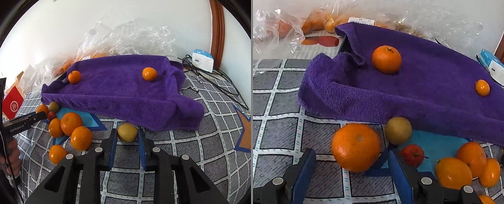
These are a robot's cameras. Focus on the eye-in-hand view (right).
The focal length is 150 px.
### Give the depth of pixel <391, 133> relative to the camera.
Looking through the camera, pixel <391, 133> is about 13.4 cm away.

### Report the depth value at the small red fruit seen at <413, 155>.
The small red fruit seen at <413, 155> is at a depth of 12.3 cm.

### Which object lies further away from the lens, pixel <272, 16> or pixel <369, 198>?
Between pixel <369, 198> and pixel <272, 16>, the one that lies farther from the camera is pixel <272, 16>.

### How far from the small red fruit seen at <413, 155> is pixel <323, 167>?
A string stretched from pixel <323, 167> to the small red fruit seen at <413, 155> would measure 7.6 cm.

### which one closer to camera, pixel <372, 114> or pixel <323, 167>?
Checking pixel <372, 114> against pixel <323, 167>, the one with less depth is pixel <323, 167>.

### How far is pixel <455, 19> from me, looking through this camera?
The camera is separated from pixel <455, 19> by 33.8 cm.

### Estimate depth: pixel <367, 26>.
Relative to the camera, pixel <367, 26> sits at a depth of 26.7 cm.

